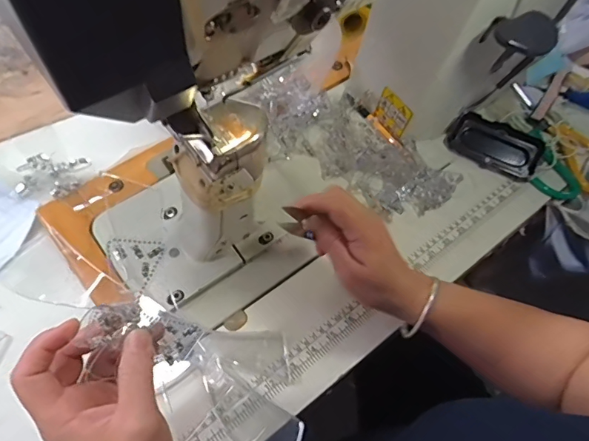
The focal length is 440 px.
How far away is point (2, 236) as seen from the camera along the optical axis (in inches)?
19.31

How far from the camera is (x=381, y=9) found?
47.5 cm

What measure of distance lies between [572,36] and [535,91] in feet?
0.37

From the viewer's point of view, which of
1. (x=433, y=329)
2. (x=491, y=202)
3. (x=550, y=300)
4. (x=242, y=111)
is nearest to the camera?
(x=242, y=111)

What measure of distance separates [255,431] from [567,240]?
1.490 feet

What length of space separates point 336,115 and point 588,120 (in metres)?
0.35

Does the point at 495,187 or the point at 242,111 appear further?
the point at 495,187

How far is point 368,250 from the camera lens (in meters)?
0.36

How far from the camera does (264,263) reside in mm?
488

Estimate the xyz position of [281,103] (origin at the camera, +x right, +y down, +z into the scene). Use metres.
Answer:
(-0.016, -0.148, 0.561)

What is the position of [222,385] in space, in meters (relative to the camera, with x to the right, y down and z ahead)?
(-0.067, 0.155, 0.417)

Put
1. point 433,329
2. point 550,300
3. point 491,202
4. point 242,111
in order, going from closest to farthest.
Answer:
point 242,111
point 433,329
point 491,202
point 550,300

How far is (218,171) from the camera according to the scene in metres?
0.35

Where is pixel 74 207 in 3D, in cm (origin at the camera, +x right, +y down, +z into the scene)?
(-24.0, -1.4, 48.7)

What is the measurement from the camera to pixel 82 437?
254mm

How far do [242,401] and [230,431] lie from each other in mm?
27

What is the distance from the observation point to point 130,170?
1.659 ft

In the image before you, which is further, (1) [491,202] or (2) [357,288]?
(1) [491,202]

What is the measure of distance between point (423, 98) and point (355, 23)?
0.630ft

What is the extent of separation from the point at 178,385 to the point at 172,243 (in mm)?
144

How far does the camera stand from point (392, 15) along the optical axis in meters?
0.47

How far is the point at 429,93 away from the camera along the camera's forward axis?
54.5 cm
